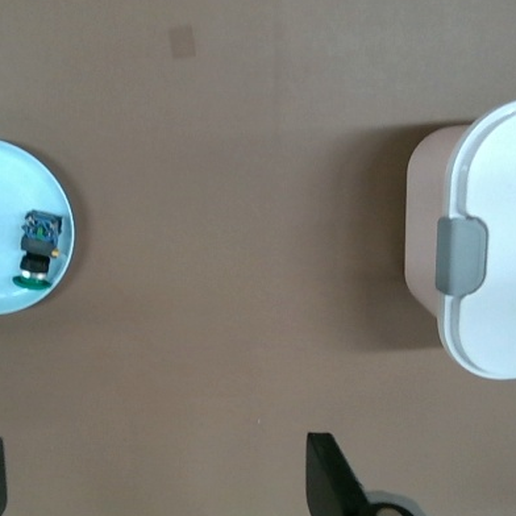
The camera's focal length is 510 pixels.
### Tell me how to nudge the arm so it's aiming right at the light blue plate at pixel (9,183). No need to be exact.
Left by 179 millimeters, then up by 101 millimeters

### Estimate how much forward motion is left before the fingertips come level with the light blue plate. No need to be exact.
377 millimeters

